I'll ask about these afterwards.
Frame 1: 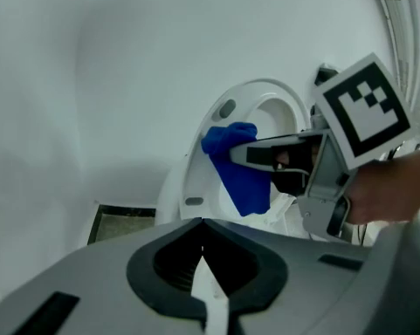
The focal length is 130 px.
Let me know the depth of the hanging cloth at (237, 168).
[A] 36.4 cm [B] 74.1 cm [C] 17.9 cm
C
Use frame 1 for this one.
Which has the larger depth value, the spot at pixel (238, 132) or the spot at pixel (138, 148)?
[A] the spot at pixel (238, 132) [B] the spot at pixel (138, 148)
B
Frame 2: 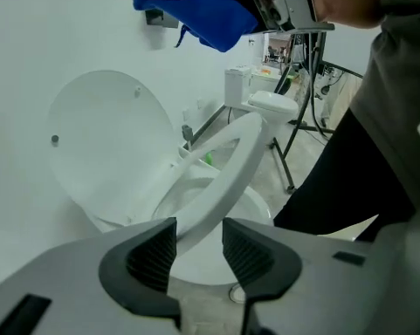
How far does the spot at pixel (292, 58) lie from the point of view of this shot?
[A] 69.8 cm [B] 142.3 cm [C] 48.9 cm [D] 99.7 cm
D
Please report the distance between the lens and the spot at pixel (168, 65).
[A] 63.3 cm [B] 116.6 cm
A
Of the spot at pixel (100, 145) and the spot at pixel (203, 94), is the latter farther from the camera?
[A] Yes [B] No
A
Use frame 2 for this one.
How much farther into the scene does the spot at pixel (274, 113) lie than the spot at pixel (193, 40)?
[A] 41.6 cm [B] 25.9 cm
B
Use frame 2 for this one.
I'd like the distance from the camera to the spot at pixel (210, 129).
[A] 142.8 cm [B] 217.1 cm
A
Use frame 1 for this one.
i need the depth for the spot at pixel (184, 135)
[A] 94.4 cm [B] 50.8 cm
B
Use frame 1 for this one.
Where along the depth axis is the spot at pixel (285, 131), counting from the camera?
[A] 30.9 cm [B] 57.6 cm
A
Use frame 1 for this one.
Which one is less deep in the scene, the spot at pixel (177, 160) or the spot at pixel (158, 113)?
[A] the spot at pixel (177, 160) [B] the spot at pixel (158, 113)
B
